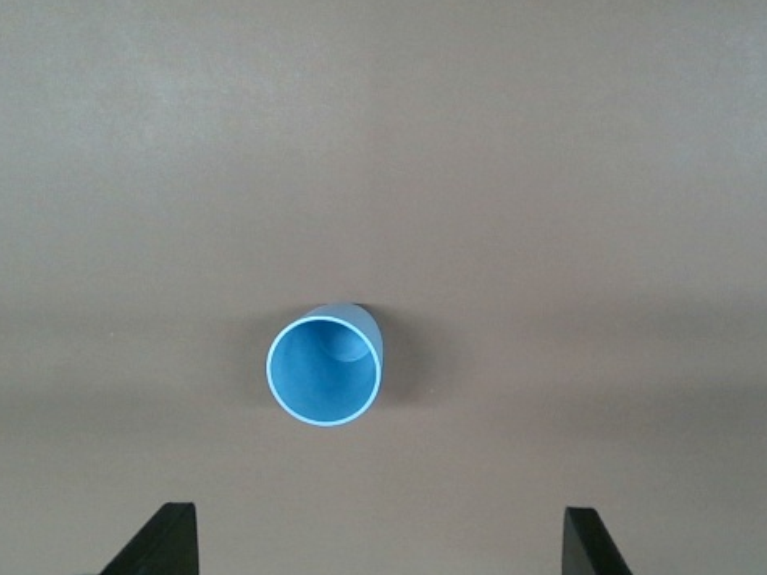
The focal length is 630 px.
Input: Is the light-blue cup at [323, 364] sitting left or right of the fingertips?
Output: left
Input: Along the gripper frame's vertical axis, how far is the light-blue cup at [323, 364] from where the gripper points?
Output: down 3.9cm
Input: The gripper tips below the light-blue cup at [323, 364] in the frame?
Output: yes
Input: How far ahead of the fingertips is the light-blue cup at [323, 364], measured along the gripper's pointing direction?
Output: about 34.9cm
